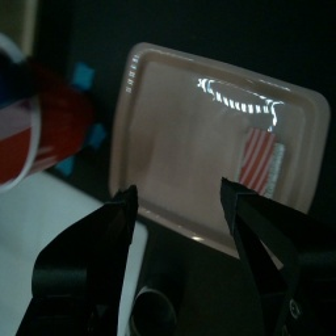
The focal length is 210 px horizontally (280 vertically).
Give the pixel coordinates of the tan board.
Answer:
(216,145)

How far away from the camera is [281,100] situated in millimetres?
233
